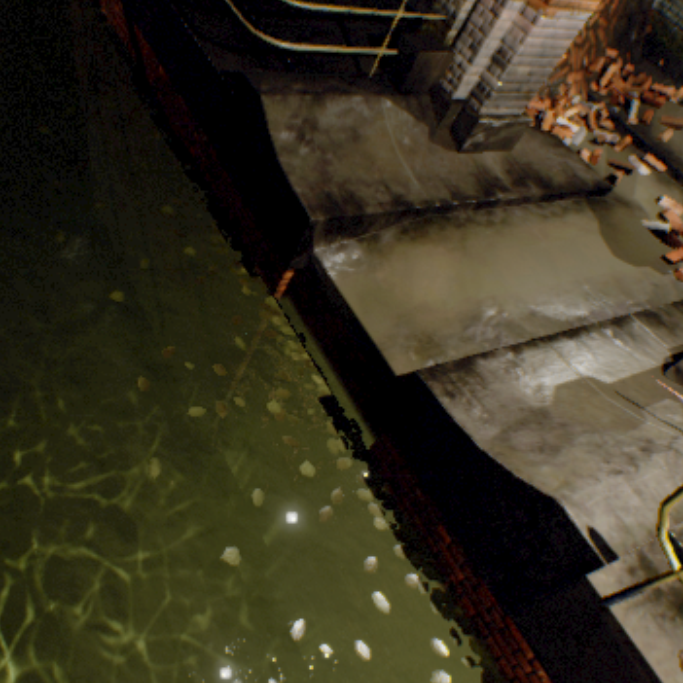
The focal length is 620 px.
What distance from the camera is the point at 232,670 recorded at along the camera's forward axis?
282 inches

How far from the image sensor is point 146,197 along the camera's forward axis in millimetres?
8488

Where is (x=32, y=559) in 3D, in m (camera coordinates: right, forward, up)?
(-3.97, 7.35, -2.80)

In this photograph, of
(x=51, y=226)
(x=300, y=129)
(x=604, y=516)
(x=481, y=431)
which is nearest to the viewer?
(x=604, y=516)

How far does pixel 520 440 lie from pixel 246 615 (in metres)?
4.58

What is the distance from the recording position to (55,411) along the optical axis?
853cm

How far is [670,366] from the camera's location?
5.78 metres

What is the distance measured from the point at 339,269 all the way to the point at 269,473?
2.93 meters

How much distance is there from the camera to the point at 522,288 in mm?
6249

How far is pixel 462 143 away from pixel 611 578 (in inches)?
180

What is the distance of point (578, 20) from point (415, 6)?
1.71 metres

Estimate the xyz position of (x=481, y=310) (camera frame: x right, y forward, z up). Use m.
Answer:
(1.19, 5.87, 0.27)

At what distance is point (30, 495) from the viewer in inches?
304

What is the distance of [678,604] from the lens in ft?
14.0

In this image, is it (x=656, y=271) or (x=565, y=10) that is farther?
(x=656, y=271)

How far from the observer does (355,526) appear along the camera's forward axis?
591 cm

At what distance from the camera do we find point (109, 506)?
7.95 m

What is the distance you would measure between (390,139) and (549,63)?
5.81 feet

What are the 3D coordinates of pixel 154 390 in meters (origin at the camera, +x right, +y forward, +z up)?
(-2.79, 8.85, -0.72)

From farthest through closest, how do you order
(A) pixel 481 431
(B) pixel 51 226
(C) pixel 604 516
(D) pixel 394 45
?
(B) pixel 51 226
(D) pixel 394 45
(A) pixel 481 431
(C) pixel 604 516

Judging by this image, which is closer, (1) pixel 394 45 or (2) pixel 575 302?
(2) pixel 575 302

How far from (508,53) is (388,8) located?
1703 millimetres
